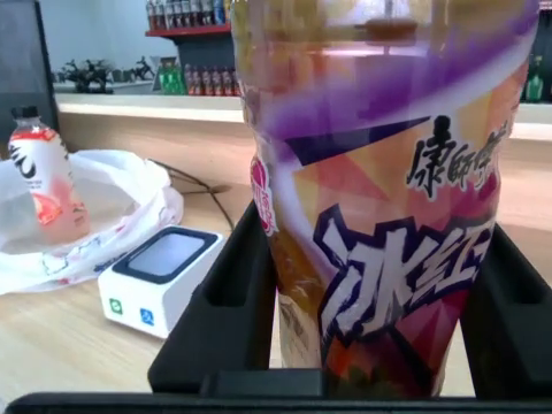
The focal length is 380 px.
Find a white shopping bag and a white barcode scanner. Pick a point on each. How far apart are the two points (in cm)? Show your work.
White shopping bag: pixel (130, 197), depth: about 67.0 cm
White barcode scanner: pixel (150, 281), depth: about 38.3 cm
Gap in the image plane: about 19.6 cm
Depth gap = 67.0 - 38.3 = 28.7 cm
Straight-line distance = sqrt(gap in the image plane^2 + depth gap^2) = sqrt(19.6^2 + 28.7^2) = 34.8 cm
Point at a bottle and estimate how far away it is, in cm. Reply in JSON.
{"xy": [38, 151], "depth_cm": 54.1}
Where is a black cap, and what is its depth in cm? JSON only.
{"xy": [25, 113], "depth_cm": 53.8}
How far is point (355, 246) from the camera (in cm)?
7.0
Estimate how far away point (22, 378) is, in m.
0.36
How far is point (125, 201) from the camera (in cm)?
67.5
